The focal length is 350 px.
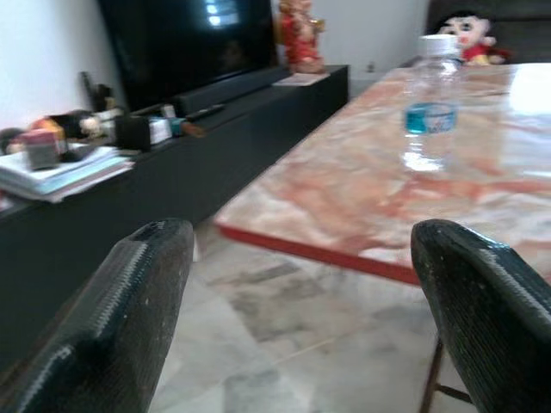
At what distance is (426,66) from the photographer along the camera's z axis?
1.164ft

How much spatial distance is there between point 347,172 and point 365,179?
30mm

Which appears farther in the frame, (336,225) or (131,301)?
(336,225)

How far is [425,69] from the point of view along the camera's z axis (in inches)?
13.99

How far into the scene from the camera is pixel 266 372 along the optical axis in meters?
1.039

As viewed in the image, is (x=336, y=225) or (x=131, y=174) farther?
(x=131, y=174)

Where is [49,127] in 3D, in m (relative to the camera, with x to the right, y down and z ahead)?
(-0.723, -0.247, 1.101)

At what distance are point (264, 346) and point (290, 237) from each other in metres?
0.929

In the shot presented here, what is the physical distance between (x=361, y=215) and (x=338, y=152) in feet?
0.574

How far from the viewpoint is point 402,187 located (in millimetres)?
368

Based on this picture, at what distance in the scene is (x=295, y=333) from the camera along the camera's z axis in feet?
3.800

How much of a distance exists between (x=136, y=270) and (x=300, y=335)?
3.833 ft

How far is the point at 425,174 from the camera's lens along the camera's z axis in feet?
1.275

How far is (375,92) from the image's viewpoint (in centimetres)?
77.2

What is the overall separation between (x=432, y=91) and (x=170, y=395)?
104.7 cm

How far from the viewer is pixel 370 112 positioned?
0.643 meters

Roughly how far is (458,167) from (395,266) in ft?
0.644

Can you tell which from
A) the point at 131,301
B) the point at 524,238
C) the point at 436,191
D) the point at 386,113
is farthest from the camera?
the point at 386,113

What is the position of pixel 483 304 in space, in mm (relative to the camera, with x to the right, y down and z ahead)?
(40, 19, 67)

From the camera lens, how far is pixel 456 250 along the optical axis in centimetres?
7.6

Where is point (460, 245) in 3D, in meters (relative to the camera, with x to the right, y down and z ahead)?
(0.041, 0.009, 0.076)

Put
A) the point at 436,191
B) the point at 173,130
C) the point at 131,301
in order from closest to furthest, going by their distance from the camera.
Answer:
the point at 131,301 → the point at 436,191 → the point at 173,130

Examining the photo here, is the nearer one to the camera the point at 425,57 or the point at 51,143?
the point at 425,57
